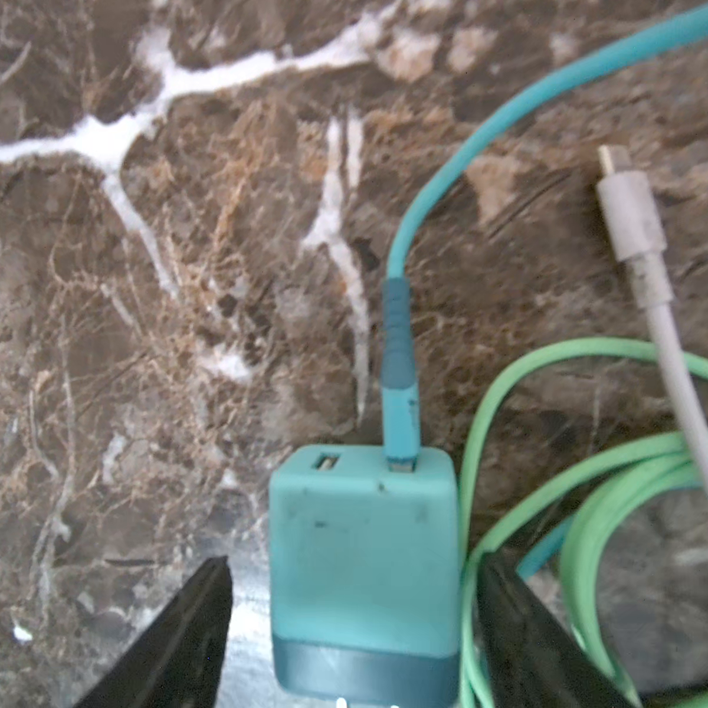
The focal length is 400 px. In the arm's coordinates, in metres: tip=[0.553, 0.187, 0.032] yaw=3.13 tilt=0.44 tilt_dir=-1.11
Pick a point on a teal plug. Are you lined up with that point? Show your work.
Teal plug: at (367, 559)
Where the gripper would land: (348, 576)
Gap right in the picture ≈ 0.006 m
Gap up in the picture ≈ 0.011 m
Picture right, in the arm's axes = (cos(yaw), sin(yaw)) = (cos(3.13), sin(3.13)) = (-1.000, 0.012)
Picture up, in the arm's axes = (-sin(yaw), cos(yaw)) = (-0.012, -1.000)
Move = gap right * picture right + gap up * picture up = 0.006 * (-1.000, 0.012) + 0.011 * (-0.012, -1.000) = (-0.006, -0.011) m
Goal = tip + move = (0.553, 0.187) + (-0.006, -0.011) = (0.547, 0.176) m
Length of the move = sqrt((-0.006)^2 + (-0.011)^2) = 0.013 m
Lined up (within 0.02 m)? 0.013 < 0.02, so yes
